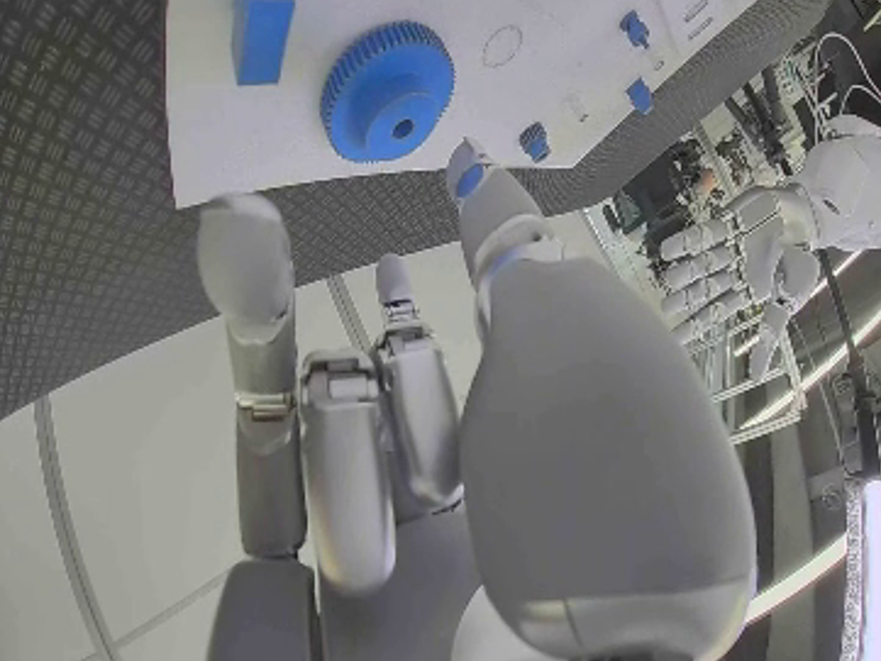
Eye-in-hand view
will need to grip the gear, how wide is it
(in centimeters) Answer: 5.4 cm
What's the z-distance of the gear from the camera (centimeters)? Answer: 11.2 cm
